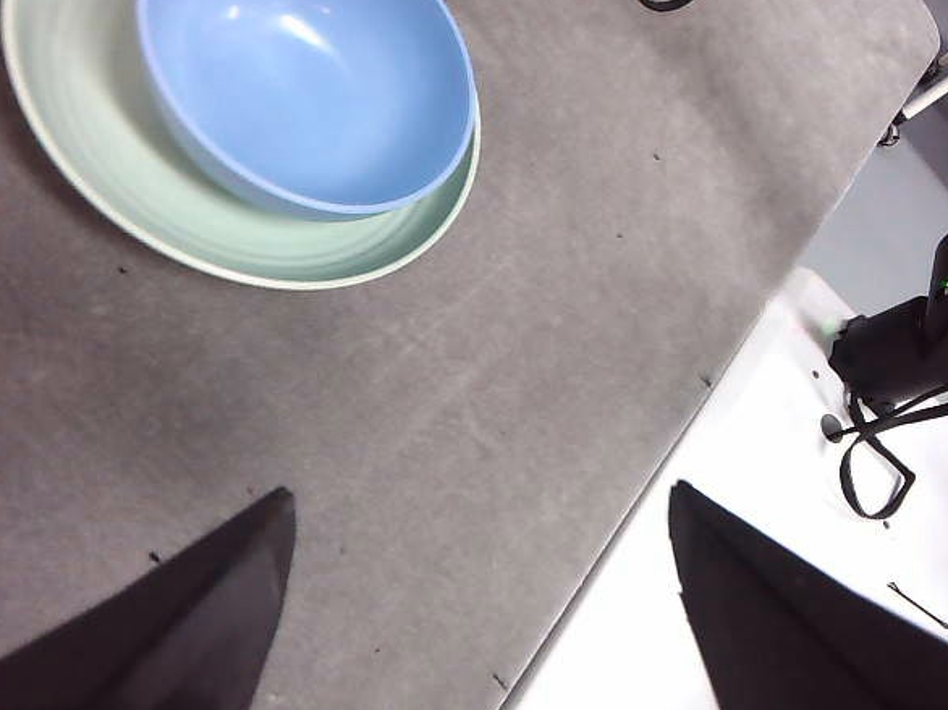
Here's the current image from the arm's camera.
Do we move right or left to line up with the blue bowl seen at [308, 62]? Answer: Left.
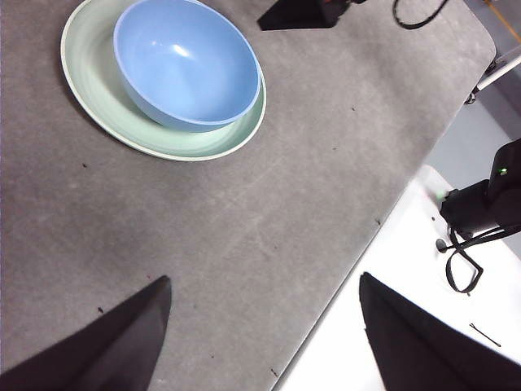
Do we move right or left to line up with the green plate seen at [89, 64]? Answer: Left.
